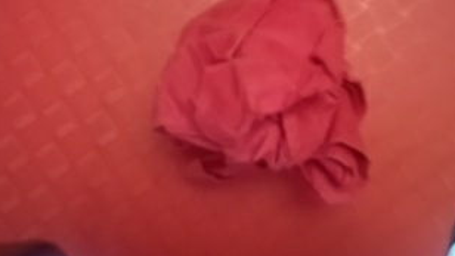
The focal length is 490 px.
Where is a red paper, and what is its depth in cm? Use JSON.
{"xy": [259, 91], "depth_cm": 9.4}
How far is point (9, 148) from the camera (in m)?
0.13
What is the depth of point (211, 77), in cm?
9.7
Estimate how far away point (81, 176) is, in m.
0.13
